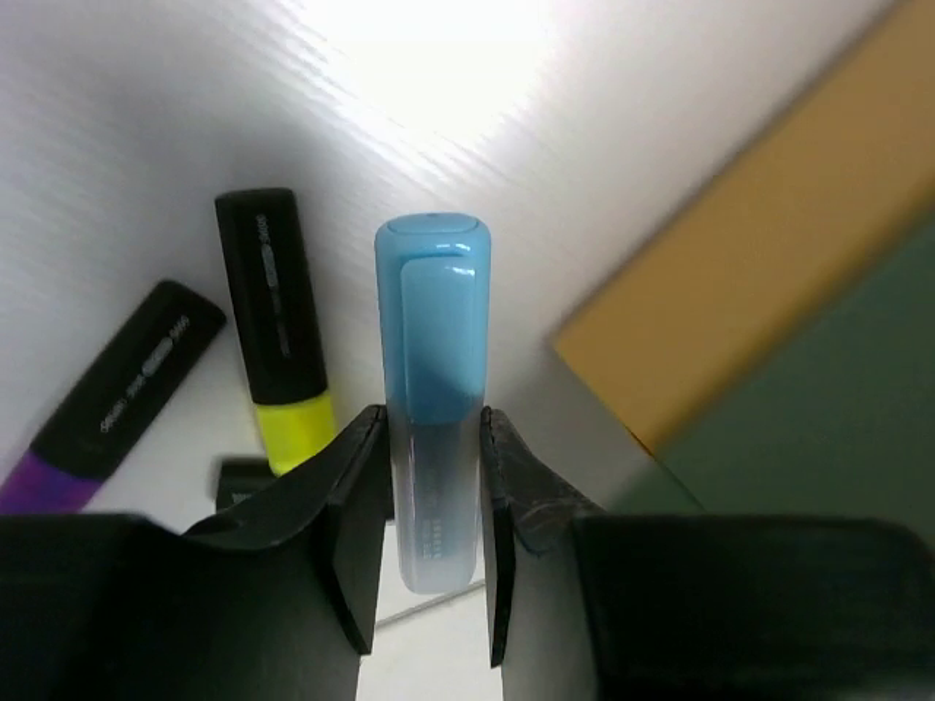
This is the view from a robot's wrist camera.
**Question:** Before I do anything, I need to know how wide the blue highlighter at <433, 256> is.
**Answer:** 2.2 centimetres

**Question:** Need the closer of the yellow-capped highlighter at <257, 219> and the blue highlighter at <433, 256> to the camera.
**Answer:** the blue highlighter

